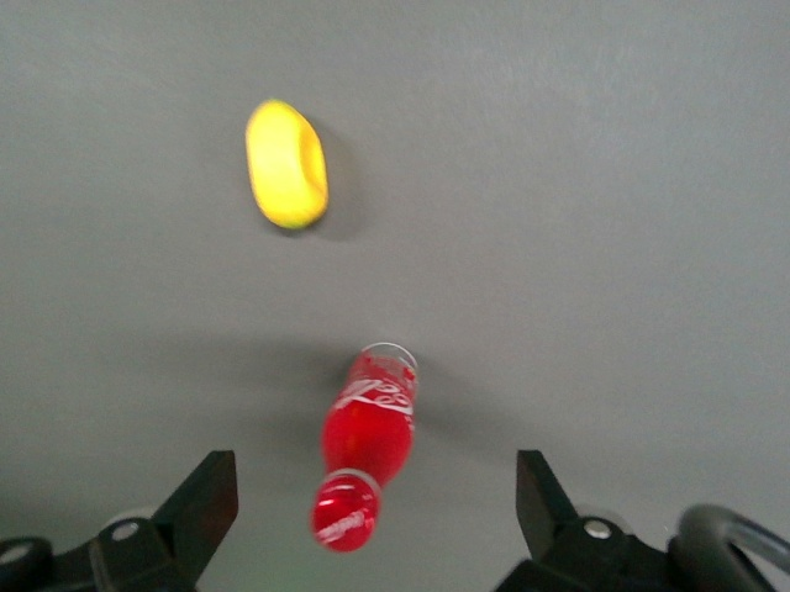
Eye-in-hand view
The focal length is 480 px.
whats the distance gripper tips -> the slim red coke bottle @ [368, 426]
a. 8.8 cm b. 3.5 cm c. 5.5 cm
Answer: a. 8.8 cm
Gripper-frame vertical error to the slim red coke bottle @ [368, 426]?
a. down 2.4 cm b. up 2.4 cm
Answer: a. down 2.4 cm
